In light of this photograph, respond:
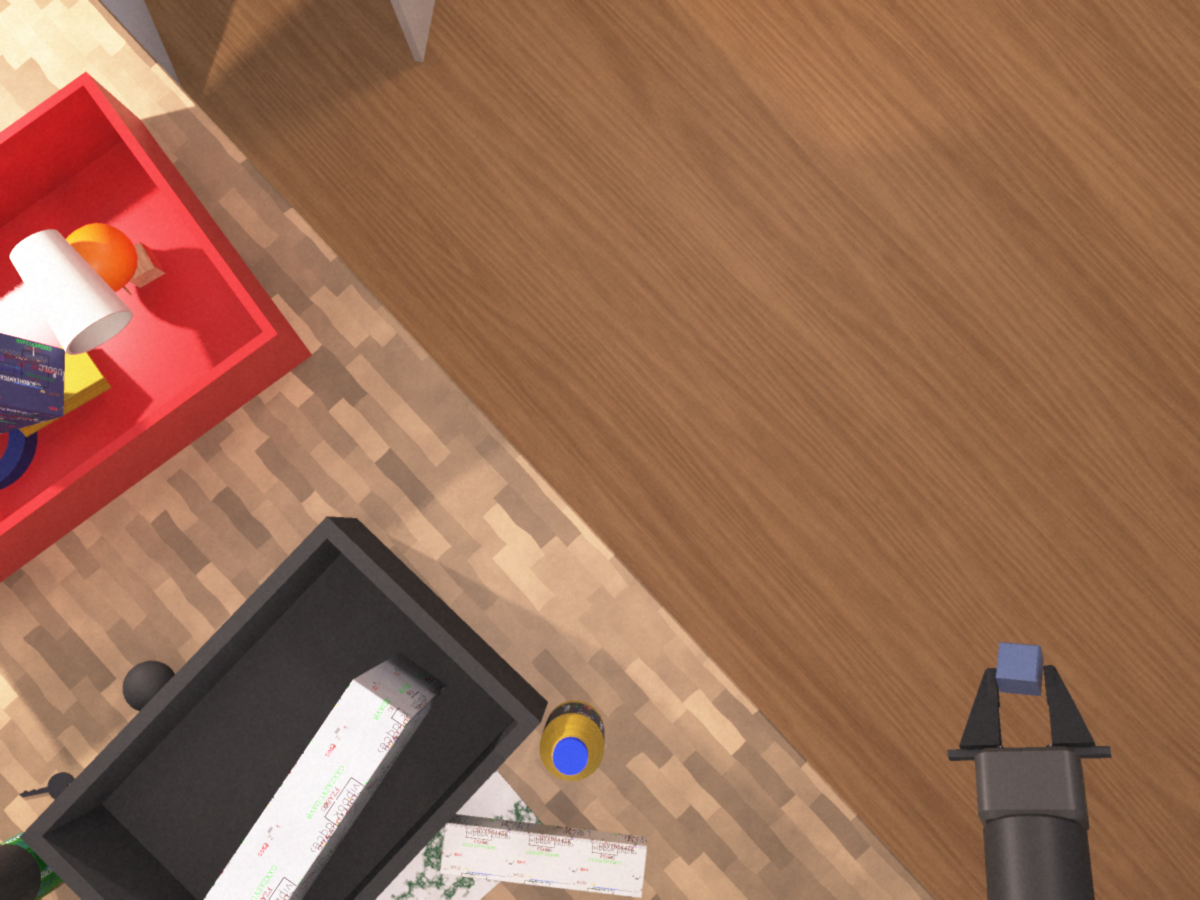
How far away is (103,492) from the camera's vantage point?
1.08m

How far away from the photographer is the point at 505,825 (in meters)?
1.07

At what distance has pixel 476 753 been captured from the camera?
3.602ft

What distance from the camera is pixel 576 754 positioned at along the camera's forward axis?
97.0cm

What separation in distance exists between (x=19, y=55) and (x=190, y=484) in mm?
474

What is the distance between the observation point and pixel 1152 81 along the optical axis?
193.2 cm

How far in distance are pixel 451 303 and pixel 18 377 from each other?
0.99 meters

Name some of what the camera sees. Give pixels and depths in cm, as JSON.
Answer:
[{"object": "key", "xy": [52, 786], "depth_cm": 109.9}, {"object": "block", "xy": [1020, 668], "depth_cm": 85.6}]

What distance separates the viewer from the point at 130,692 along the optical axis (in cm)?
106.1

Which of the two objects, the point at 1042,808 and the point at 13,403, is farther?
the point at 13,403

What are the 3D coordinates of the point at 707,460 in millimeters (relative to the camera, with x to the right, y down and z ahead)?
(179, 17, 1891)

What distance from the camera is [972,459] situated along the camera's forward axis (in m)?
1.89

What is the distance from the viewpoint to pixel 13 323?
3.715ft

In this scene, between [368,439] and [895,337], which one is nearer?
[368,439]

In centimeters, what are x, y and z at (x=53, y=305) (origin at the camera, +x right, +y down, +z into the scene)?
(-47.6, -12.6, 98.9)

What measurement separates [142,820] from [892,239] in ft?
4.70

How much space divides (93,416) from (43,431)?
0.05 metres
